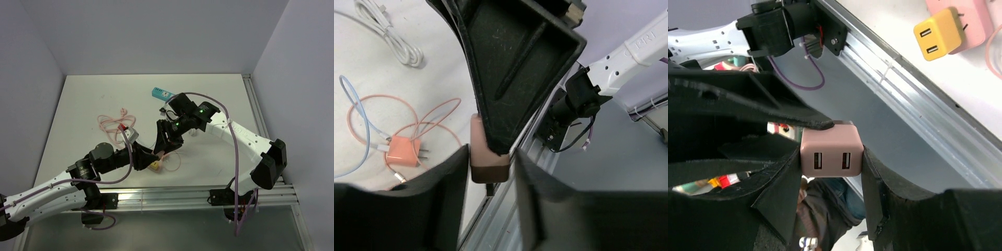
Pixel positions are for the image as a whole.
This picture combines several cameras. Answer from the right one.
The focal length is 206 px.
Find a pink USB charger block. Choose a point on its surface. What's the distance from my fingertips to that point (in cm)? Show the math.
Where the fingertips would meet: pixel (831, 149), depth ≈ 14.9 cm
Pink USB charger block: pixel (831, 151), depth ≈ 12.7 cm
Ahead = object depth - fingertip depth = 12.7 - 14.9 = -2.2 cm
Right of the fingertips ≈ 0.1 cm
Down from the fingertips ≈ -0.1 cm
Straight-line distance = √(ahead² + right² + down²) = √((-2.2)² + 0.1² + (-0.1)²) = 2.2 cm
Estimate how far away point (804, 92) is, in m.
0.679
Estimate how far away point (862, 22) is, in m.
0.352
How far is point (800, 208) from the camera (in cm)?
116.5
